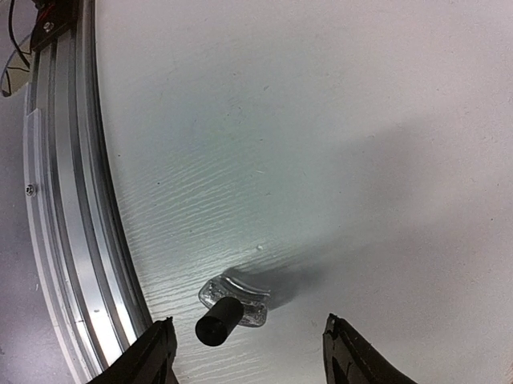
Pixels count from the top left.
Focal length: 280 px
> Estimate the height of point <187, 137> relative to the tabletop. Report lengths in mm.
0 millimeters
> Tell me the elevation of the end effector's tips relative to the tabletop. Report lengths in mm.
75 millimeters
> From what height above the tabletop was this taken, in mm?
175 millimeters
